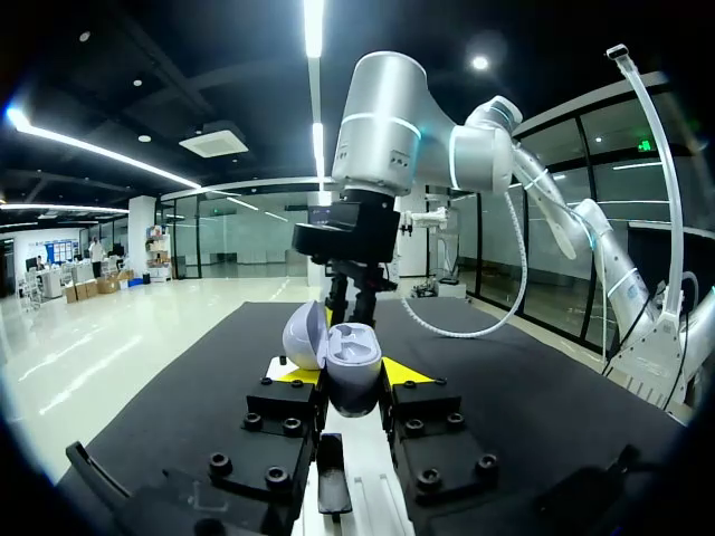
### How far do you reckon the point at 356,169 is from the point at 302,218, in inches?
Around 193 in.

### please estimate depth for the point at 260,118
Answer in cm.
Looks like 261 cm.

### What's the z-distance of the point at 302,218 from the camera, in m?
Roughly 4.84 m.

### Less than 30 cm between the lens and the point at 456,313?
no

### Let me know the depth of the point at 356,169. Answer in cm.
Depth: 22 cm.

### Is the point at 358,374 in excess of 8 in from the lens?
no

